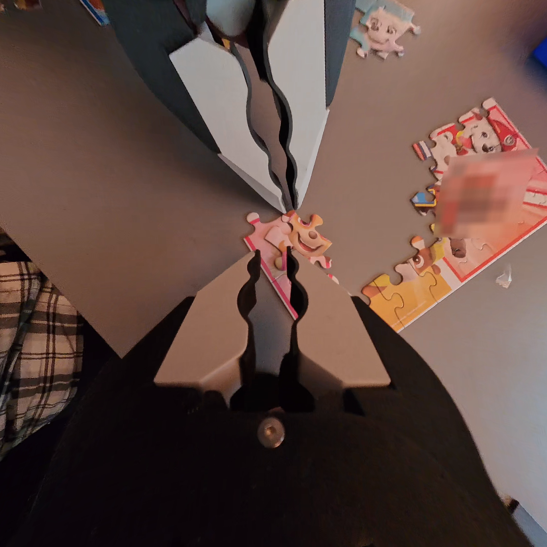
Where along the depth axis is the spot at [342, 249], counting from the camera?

roughly 17.2 cm

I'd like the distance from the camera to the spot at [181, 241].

roughly 16.1 cm

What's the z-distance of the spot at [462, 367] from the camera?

roughly 16.5 cm

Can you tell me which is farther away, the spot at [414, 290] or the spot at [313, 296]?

the spot at [414, 290]

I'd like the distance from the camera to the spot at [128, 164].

roughly 16.6 cm

